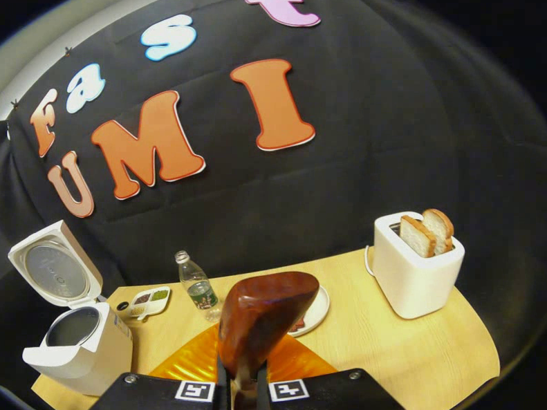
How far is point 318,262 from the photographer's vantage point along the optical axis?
61.3cm

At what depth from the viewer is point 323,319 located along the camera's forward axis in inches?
15.37

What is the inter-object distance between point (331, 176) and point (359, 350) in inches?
18.68

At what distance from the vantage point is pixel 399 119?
525 mm

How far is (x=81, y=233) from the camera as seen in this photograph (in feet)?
2.220

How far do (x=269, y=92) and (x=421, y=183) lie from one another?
52.9 cm

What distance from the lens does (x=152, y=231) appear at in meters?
0.661

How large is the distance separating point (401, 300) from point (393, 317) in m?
0.058

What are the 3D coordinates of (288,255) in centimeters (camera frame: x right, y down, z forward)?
(4.9, 17.4, 66.7)

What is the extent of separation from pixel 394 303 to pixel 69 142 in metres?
1.121

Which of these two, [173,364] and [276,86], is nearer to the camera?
[173,364]

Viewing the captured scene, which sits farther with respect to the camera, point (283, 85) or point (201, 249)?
point (201, 249)

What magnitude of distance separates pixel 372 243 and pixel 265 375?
0.657m

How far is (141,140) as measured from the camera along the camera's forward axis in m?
0.553

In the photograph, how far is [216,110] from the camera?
0.534 metres

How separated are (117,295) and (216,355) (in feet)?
2.893

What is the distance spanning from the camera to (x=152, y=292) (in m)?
0.616

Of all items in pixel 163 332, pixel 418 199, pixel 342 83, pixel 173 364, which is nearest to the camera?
pixel 173 364

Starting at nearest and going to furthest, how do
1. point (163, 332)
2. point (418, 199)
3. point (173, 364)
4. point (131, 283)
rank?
point (173, 364) < point (163, 332) < point (418, 199) < point (131, 283)

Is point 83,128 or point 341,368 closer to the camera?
point 341,368

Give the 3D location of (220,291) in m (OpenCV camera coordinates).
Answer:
(-0.146, 0.281, 0.581)

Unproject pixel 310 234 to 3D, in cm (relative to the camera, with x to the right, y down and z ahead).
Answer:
(10.9, 9.5, 64.2)

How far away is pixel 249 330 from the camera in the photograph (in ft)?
0.217
